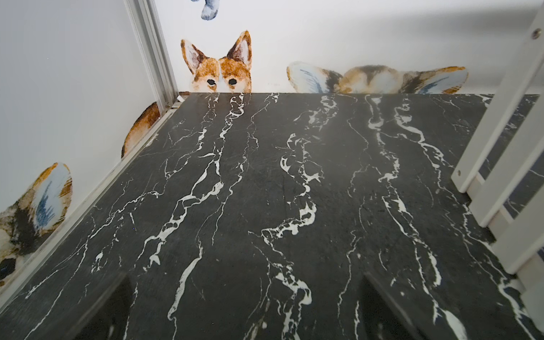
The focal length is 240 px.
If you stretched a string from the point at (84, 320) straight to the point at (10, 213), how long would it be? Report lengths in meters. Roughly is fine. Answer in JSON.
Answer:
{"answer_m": 0.29}
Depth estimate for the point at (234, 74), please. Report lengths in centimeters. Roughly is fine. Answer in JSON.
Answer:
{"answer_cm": 47}
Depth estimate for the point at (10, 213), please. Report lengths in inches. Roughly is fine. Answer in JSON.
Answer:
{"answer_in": 10}
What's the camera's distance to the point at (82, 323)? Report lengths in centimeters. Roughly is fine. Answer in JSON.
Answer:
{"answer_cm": 7}
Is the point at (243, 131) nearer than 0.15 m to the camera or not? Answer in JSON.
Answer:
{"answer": false}
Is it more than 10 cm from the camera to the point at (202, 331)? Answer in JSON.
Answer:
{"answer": true}
